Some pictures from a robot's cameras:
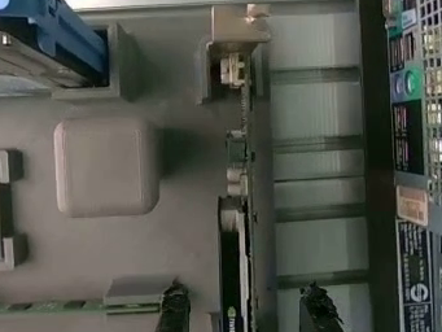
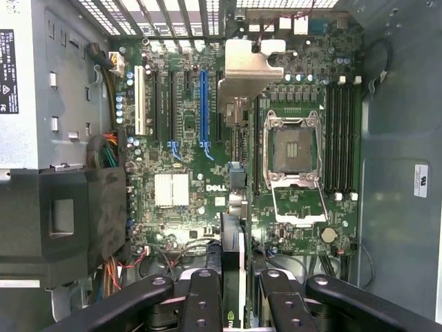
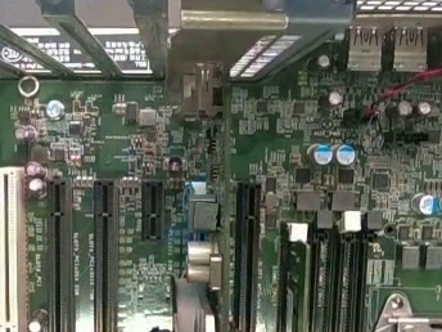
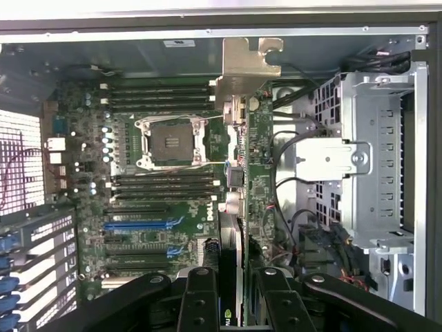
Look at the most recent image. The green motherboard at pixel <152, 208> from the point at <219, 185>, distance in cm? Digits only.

10.1

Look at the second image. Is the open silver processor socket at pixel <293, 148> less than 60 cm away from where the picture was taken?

Yes

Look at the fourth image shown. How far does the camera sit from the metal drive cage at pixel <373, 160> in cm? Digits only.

30.8

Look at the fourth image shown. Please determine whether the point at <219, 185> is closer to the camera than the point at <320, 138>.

No

